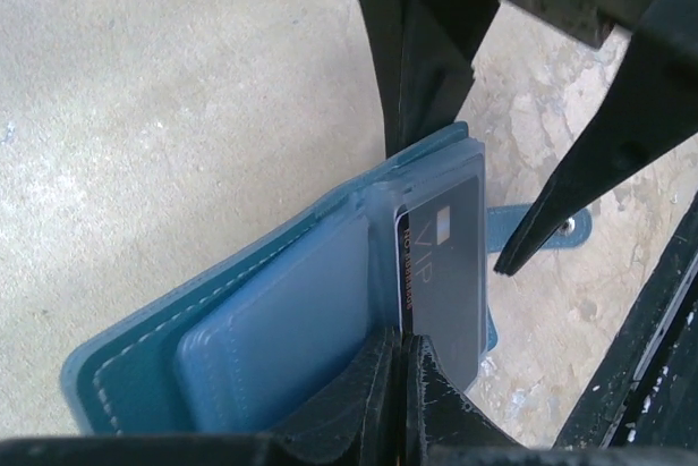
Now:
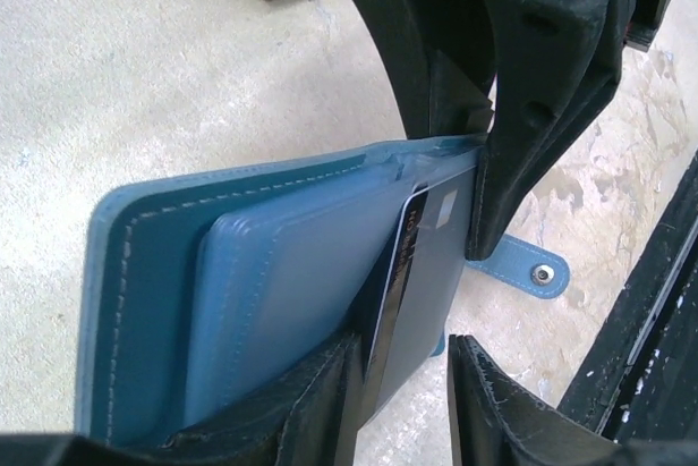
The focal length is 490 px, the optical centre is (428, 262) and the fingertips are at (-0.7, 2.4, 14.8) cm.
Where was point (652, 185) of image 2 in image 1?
[668, 196]
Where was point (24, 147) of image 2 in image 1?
[9, 121]
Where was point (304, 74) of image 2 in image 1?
[320, 57]
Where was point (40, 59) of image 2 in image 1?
[30, 22]
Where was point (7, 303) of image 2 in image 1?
out of view
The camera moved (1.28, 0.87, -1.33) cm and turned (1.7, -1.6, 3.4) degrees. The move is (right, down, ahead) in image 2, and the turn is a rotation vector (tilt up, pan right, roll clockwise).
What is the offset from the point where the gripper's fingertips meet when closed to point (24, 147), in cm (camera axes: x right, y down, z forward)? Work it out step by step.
Same point in image 1: (9, 121)
Lens distortion: small
Corrected for the turn = (9, 121) rotated by (-1.7, 1.6, -3.4) degrees = (28, 164)
Parallax in y = 164 − 147 = 17 px
Pixels from centre = 164 − 262 = -98 px
Depth = (focal length × move down − pixels from centre × move ahead) / parallax = (490 × 0.87 − (-98) × (-1.33)) / 17 = (426.3 − 130.34) / 17 = 295.96 / 17 = 17.4 cm
Right of the camera ≈ -14.6 cm
Down from the camera ≈ -4.1 cm
Offset = (right, down, depth) − fingertips = (-14.6, -4.1, 17.4) − (-0.7, 2.4, 14.8) = (-13.9, -6.5, 2.6) cm
Between the fingers? no
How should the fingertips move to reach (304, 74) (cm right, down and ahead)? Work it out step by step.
Same point in image 1: (320, 57)
Lens distortion: small
Corrected for the turn = (320, 57) rotated by (-1.7, 1.6, -3.4) degrees = (324, 81)
Parallax in x = 324 − 304 = 20 px
Pixels from centre = 324 − 428 = -104 px
Depth = (focal length × move right − pixels from centre × move ahead) / parallax = (490 × 1.28 − (-104) × (-1.33)) / 20 = (627.2 − 138.32) / 20 = 488.88 / 20 = 24.4 cm
Right of the camera = (x − centre x) × depth / focal length = (304 − 428) × 24.4 / 490 = -6.2 cm
Down from the camera = (y − centre y) × depth / focal length = (74 − 262) × 24.4 / 490 = -9.4 cm
Offset = (right, down, depth) − fingertips = (-6.2, -9.4, 24.4) − (-0.7, 2.4, 14.8) = (-5.5, -11.8, 9.6) cm
Between the fingers? no
